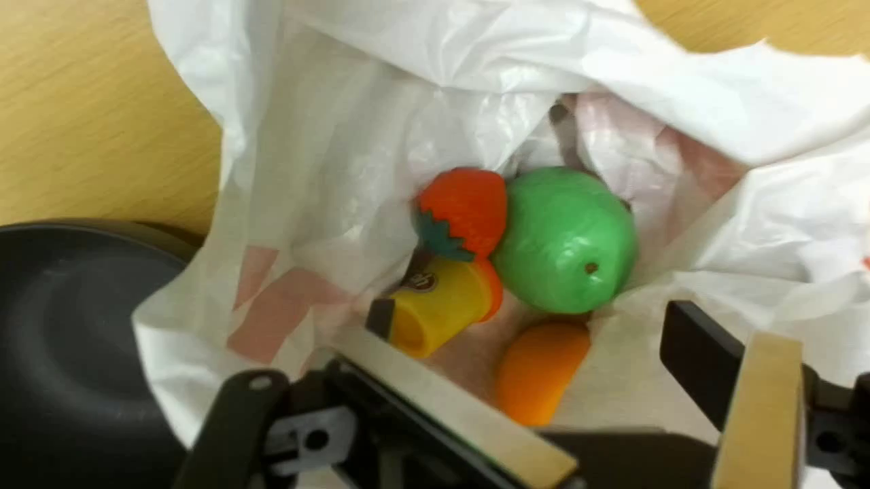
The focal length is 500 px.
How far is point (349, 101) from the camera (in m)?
0.230
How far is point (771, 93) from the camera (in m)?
0.231
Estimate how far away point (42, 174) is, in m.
0.252
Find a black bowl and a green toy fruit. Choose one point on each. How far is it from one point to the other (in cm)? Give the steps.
Black bowl: at (85, 439), depth ≈ 28.4 cm
Green toy fruit: at (563, 257), depth ≈ 25.3 cm
Gap across the image ≈ 28.3 cm
Depth gap = 28.4 - 25.3 = 3.1 cm
Straight-line distance = √(gap across the image² + depth gap²) = √(28.3² + 3.1²) = 28.5 cm
